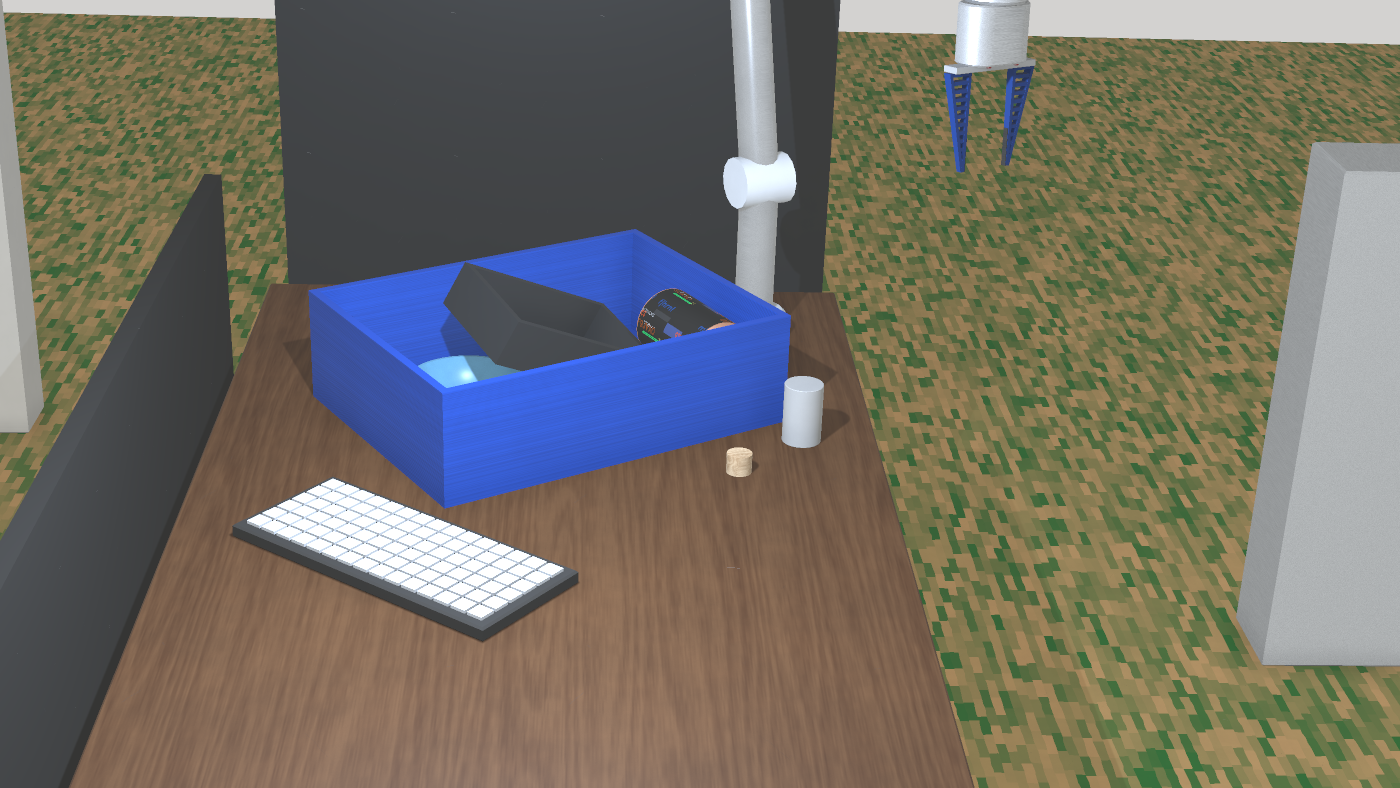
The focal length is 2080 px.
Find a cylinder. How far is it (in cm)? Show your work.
Position in the image: (802, 411)
Edge pixels: (800, 447), (804, 376)
Span in pixels = √((804 - 800)² + (447 - 376)²) = 71 px
Real span ≈ 7.3 cm
Depth = focal length · real span / span in pixels = 2080 · 7.3 / 71 = 213.9 cm
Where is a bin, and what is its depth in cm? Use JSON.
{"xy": [536, 304], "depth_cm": 221.8}
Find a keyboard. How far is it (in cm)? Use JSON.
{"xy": [407, 557], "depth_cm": 184.8}
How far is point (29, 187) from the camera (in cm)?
500.8
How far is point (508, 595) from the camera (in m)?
1.79
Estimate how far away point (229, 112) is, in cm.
563.3
